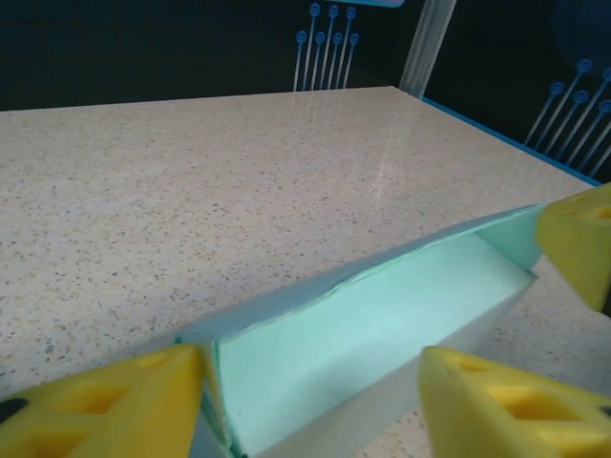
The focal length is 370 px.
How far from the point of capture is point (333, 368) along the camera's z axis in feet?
0.36

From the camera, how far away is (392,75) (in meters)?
0.74

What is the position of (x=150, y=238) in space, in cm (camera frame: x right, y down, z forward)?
(-12.2, 0.8, 29.1)

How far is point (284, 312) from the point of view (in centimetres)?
10.4

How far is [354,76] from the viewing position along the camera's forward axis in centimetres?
68.3

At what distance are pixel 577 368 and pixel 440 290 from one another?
0.631 feet

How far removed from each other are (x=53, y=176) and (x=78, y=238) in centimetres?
9.6

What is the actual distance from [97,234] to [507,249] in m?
0.28

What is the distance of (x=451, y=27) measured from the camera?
2.239ft

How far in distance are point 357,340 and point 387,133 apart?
1.559 feet

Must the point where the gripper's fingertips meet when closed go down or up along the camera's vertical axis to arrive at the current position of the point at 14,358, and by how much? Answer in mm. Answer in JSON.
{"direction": "down", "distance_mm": 36}

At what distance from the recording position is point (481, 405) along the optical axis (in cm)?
6.3

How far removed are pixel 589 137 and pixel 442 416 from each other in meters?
0.64

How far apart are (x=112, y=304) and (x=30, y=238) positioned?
0.10 meters

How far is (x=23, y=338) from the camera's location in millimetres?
210

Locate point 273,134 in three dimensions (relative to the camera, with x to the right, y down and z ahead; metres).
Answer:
(-0.041, -0.122, 0.480)

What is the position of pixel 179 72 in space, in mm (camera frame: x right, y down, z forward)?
(-171, -212, 501)

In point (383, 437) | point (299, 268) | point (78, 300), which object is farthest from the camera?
point (299, 268)

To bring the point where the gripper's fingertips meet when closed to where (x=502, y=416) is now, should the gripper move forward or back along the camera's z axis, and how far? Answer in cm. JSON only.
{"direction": "back", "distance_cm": 3.3}

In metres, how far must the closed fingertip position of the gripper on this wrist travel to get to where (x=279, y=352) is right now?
0.01

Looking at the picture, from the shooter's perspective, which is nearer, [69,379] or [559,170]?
[69,379]

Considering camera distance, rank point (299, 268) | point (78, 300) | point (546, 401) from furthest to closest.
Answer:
point (299, 268) > point (78, 300) > point (546, 401)

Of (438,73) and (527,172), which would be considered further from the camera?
(438,73)

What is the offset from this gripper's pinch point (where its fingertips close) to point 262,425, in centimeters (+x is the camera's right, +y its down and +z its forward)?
(-1.2, 1.5, 0.0)

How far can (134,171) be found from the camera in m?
0.36

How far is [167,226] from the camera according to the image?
30.5 cm

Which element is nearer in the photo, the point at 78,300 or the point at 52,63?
the point at 78,300
